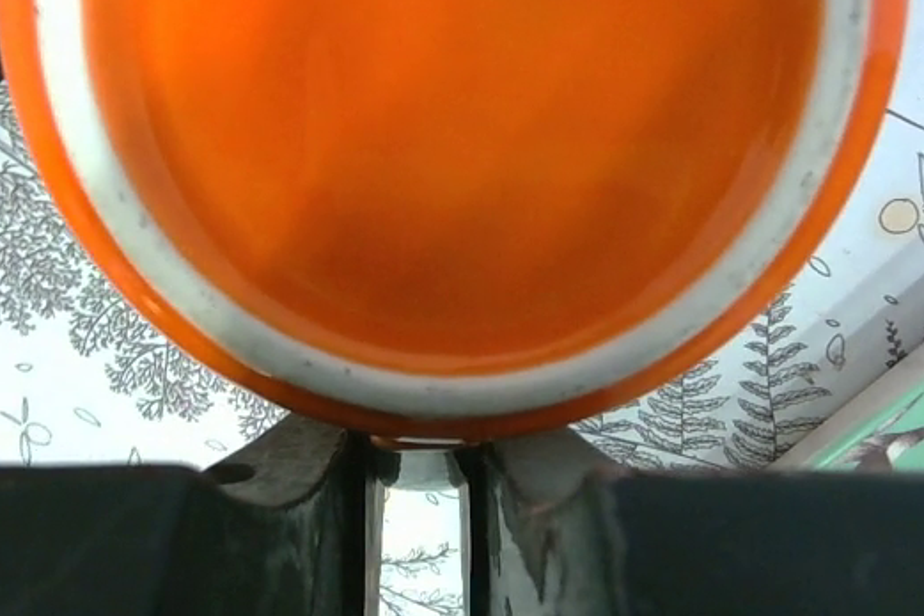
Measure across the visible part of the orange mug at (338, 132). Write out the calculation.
True size ≈ 9.8 cm
Edges: (25, 132), (875, 132)
Size in pixels = 875 − 25 = 850 px
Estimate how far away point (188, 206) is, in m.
0.086
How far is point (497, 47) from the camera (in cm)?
8.8
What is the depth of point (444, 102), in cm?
8.9
